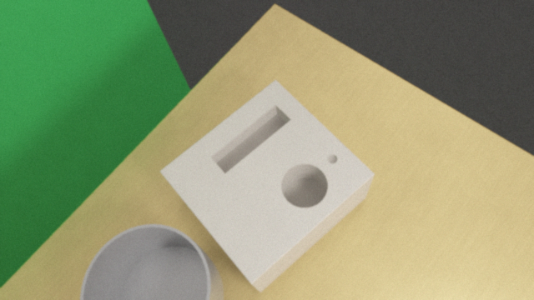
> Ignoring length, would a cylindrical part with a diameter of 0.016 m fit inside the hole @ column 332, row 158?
Nope
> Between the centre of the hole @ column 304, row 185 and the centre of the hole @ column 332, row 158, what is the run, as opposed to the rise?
0.034 m
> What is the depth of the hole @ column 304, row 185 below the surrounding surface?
0.038 m
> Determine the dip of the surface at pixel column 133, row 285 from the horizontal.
0 deg
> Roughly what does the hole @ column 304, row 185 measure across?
0.040 m
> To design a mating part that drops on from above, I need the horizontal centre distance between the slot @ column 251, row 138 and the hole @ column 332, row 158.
0.075 m
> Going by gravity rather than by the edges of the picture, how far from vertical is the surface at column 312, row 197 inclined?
90 deg
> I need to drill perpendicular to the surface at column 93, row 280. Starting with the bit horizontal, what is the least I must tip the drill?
1 deg
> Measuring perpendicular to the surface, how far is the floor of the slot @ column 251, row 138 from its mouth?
0.018 m
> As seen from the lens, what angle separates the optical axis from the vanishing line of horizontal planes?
67 deg
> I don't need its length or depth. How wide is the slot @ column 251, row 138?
0.021 m
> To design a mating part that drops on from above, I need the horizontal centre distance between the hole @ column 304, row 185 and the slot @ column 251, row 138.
0.065 m
